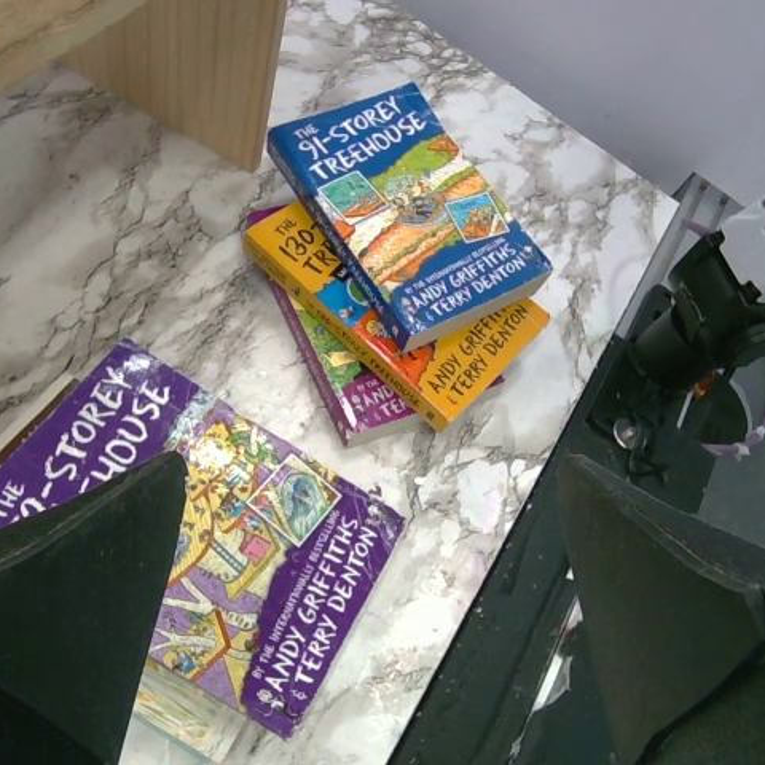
Would shifting the blue book at (437, 254) to the left, in the camera's view, reduce its clearance from the purple book at (286, 545)?
=> yes
If detections are sorted by top-left-origin y in descending order, which comes first, the purple book at (286, 545) or the orange-yellow book at (445, 373)?
=> the purple book
Which appears later when sweeping across the photo from left to right, the purple book at (286, 545) or the orange-yellow book at (445, 373)?
=> the orange-yellow book
